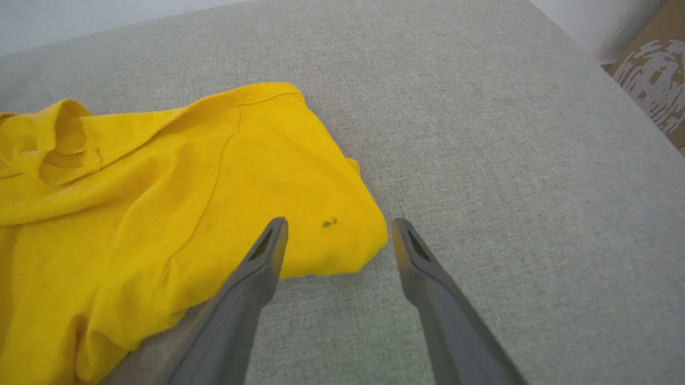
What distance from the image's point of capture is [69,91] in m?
0.216

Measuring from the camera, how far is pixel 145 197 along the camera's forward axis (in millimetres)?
139

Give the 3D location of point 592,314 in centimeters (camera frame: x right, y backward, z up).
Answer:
(11.9, -12.0, -4.9)

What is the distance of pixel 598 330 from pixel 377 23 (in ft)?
0.922

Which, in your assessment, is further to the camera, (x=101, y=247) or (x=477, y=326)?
(x=101, y=247)

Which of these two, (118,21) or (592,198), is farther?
(118,21)

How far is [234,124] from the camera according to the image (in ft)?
0.568

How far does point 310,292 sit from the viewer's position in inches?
5.20

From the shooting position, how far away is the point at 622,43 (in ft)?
1.844

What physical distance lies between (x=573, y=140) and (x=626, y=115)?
60 mm

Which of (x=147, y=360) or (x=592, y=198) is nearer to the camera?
(x=147, y=360)

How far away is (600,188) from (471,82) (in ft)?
0.371

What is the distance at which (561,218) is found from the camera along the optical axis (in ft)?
0.480

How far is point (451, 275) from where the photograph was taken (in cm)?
13.4

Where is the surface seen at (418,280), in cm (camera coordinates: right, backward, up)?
(2.3, -8.2, -2.1)

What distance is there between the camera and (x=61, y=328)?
4.72 inches

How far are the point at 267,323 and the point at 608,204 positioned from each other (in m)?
0.203

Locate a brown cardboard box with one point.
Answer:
(655, 80)
